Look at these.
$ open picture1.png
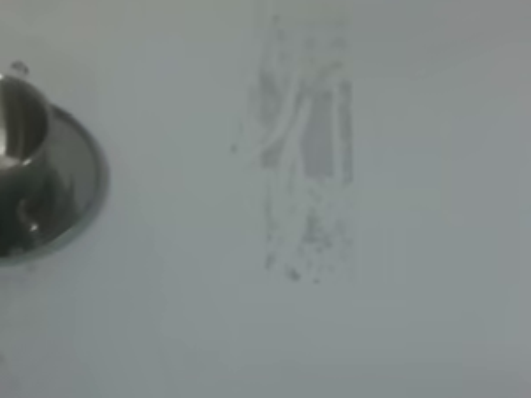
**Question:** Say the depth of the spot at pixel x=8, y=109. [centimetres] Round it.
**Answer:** approximately 44 centimetres

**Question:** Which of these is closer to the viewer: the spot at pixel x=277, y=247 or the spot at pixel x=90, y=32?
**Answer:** the spot at pixel x=277, y=247

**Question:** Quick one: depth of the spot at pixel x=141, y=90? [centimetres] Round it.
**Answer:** approximately 51 centimetres

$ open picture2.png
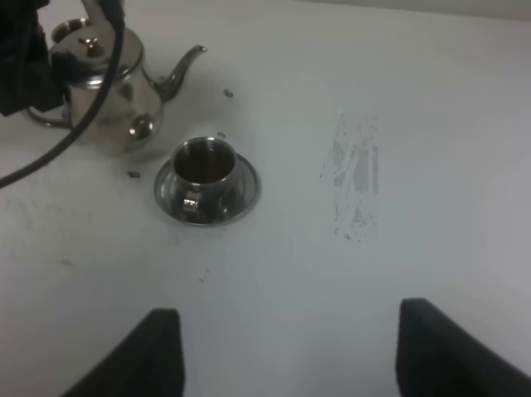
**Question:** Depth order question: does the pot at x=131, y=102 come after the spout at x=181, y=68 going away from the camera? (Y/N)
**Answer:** N

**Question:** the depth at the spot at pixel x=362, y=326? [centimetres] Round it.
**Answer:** approximately 39 centimetres

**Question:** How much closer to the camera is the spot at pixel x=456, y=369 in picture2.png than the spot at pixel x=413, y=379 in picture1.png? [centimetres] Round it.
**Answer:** 33 centimetres

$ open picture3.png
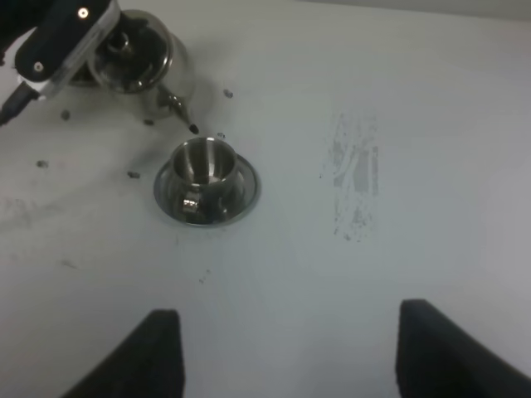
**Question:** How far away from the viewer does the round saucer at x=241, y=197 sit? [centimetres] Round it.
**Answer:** approximately 45 centimetres

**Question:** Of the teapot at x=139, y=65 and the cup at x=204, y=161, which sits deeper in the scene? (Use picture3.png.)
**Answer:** the cup

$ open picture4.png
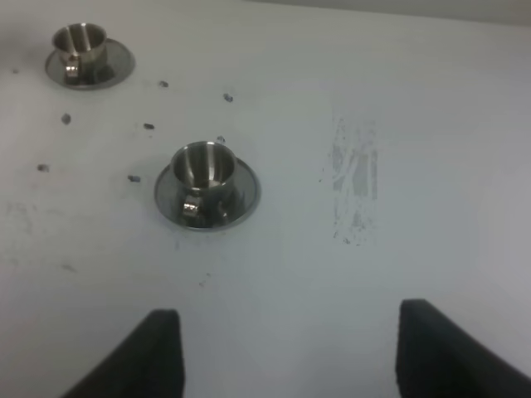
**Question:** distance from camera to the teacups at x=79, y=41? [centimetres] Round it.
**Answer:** approximately 57 centimetres

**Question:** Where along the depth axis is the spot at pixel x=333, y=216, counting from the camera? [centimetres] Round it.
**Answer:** approximately 46 centimetres

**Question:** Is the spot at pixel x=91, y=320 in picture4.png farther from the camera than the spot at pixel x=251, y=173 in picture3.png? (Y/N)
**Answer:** N

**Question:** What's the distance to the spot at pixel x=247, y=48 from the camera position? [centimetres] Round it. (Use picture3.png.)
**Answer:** approximately 62 centimetres

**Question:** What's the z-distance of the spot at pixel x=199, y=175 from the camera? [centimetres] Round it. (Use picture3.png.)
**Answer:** approximately 45 centimetres

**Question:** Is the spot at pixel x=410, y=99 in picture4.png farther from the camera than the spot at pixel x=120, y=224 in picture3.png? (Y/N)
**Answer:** Y

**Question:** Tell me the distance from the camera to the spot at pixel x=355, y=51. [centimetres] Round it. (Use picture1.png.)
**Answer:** approximately 54 centimetres

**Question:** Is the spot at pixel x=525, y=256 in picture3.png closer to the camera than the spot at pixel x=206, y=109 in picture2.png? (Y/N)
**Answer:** Y

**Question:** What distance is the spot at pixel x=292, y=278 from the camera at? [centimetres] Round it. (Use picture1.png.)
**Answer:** approximately 45 centimetres

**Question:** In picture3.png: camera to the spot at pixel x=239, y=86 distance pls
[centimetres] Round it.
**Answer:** approximately 57 centimetres

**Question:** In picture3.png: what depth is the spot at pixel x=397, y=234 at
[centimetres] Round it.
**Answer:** approximately 44 centimetres

